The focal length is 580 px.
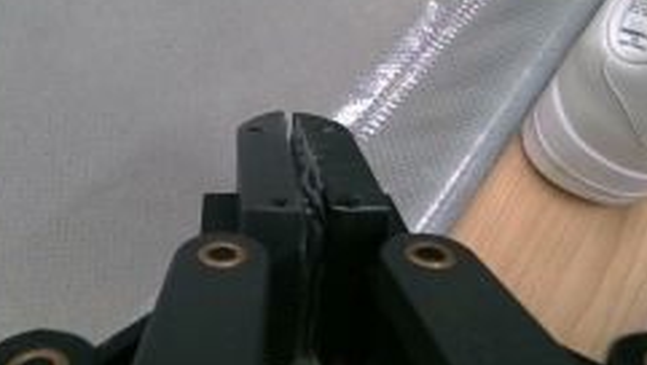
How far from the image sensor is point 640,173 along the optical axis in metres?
0.346

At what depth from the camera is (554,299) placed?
34.8cm

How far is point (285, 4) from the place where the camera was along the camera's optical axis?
0.447 ft

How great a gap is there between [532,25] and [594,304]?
0.254m

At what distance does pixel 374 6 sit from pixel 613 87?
22.5cm

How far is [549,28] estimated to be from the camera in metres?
0.145

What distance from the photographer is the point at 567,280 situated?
0.355m

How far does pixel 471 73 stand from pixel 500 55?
1.0cm

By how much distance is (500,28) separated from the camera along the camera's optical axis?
0.449 feet

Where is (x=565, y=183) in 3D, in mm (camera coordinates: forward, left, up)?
(369, -139, 0)

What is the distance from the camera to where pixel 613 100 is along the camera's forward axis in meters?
0.325

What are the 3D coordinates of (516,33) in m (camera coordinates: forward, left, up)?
(0.138, -0.043, 0.034)

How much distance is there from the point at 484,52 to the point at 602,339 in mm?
269

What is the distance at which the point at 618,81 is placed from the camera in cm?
31.9

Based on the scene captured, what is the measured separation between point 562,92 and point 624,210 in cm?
9.0

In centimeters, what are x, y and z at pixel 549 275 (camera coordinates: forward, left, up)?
(35.4, -12.4, -5.1)

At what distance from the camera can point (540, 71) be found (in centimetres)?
14.1
